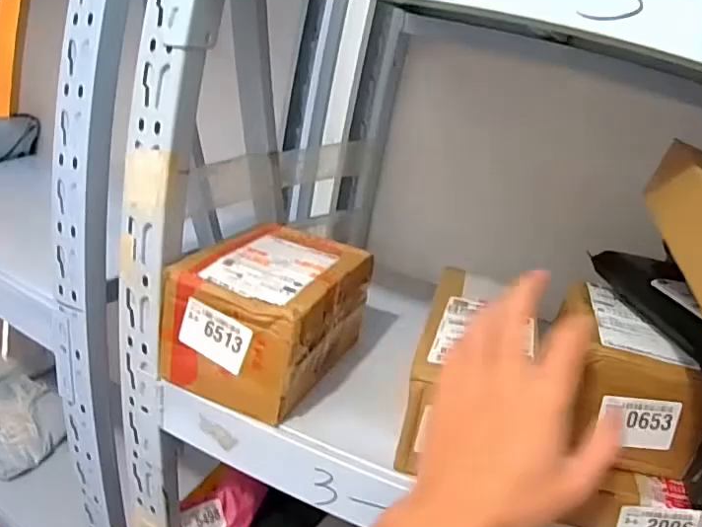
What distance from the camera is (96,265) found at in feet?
1.692

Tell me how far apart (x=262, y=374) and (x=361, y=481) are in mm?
106

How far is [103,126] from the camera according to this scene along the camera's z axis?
1.560 ft

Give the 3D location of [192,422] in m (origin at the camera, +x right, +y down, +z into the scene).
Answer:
(-0.133, 0.128, 0.479)

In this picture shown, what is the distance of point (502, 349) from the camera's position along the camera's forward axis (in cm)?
30.4

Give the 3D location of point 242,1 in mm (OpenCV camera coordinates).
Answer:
(-97, -218, 473)

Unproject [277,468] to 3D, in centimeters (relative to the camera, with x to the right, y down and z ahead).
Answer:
(-6.0, 15.5, 44.7)

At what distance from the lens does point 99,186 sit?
19.30 inches

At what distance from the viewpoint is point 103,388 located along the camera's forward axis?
0.560 metres

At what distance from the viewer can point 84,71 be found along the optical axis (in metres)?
0.451

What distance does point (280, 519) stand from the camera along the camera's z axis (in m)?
0.635

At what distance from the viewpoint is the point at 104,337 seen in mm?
548

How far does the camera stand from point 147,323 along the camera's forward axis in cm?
47.9

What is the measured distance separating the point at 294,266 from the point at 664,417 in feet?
1.002
